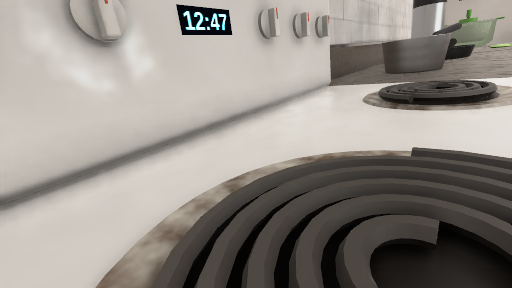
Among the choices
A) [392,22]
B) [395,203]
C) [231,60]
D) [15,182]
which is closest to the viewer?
[395,203]

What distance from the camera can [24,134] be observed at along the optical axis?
0.18 meters

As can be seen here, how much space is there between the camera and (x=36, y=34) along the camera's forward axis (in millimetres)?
177

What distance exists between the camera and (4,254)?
12.3cm

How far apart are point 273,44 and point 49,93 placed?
0.31 meters

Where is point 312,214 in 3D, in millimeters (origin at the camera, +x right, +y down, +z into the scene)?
(26, 32, 113)

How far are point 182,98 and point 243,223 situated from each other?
0.21 meters

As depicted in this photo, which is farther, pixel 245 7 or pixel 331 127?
pixel 245 7

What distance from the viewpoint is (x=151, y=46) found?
24.3 cm

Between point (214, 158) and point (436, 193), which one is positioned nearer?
point (436, 193)

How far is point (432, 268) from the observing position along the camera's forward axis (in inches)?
3.28

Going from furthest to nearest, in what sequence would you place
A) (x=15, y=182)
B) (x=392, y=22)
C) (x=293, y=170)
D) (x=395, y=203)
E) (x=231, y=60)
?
(x=392, y=22)
(x=231, y=60)
(x=15, y=182)
(x=293, y=170)
(x=395, y=203)

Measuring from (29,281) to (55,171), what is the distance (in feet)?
0.38

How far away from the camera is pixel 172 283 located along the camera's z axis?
0.08m

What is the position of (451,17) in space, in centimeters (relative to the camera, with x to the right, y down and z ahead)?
(177.2, -114.7, 223.1)

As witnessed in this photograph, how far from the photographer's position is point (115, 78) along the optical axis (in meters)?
0.22

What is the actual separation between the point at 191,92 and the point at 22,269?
0.695ft

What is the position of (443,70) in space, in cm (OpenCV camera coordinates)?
(47.1, -18.5, 61.8)

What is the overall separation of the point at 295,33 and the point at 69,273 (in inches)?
17.59

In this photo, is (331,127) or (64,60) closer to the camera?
(64,60)

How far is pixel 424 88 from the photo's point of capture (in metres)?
0.35

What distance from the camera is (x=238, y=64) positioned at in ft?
1.12

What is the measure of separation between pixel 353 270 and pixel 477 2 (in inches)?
119.03
